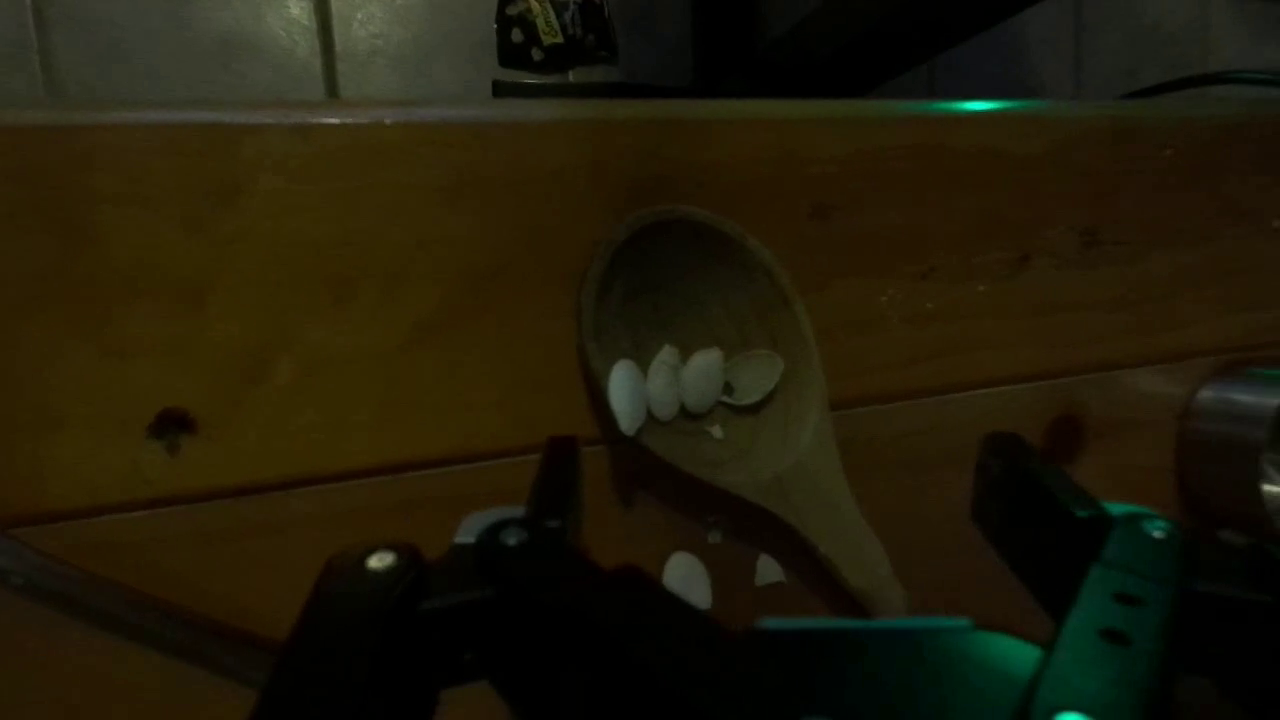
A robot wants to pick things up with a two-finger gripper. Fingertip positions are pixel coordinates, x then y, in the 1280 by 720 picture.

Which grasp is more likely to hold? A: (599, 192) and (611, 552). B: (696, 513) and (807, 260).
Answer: B

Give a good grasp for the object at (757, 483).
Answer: [[571, 462], [840, 356]]

